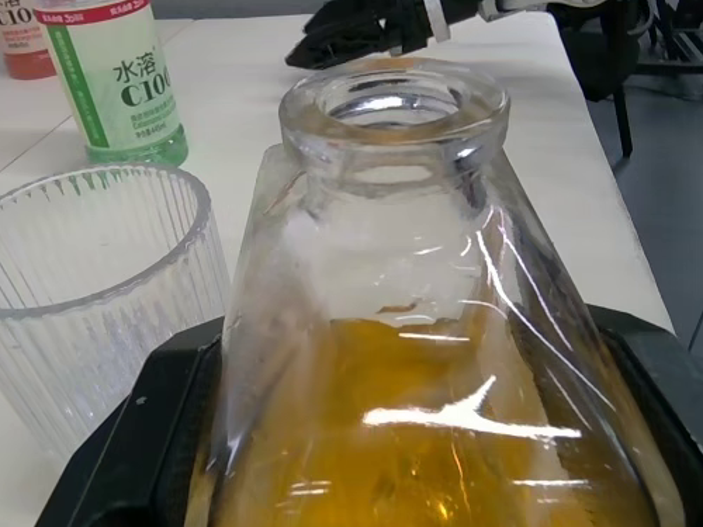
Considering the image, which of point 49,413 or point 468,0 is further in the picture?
point 468,0

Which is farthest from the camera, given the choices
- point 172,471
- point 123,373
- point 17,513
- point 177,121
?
point 177,121

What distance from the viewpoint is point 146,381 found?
0.222 feet

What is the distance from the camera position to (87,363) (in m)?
0.126

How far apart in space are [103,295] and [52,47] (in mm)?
248

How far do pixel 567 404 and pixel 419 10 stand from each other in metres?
0.377

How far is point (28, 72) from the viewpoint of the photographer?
0.498m

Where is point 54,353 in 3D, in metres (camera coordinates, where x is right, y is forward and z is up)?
(-0.067, 0.123, -0.020)

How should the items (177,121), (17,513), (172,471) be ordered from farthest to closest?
(177,121)
(17,513)
(172,471)

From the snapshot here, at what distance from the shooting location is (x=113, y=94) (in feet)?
1.020

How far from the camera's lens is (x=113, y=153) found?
1.083ft

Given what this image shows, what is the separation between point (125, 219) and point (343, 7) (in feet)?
0.967

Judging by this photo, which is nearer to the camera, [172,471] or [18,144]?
[172,471]

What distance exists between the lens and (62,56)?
0.302 meters

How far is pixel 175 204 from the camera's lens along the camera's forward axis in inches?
6.65

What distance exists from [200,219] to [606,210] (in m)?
0.233

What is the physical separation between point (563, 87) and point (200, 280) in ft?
1.199

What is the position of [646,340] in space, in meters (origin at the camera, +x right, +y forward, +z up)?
(0.037, 0.070, -0.010)

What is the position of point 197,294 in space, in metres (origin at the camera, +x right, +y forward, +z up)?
(-0.038, 0.137, -0.008)

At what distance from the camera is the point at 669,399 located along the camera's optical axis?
0.062 metres

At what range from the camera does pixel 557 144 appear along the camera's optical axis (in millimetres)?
349

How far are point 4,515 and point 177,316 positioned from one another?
0.361ft

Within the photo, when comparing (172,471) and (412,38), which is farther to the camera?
(412,38)
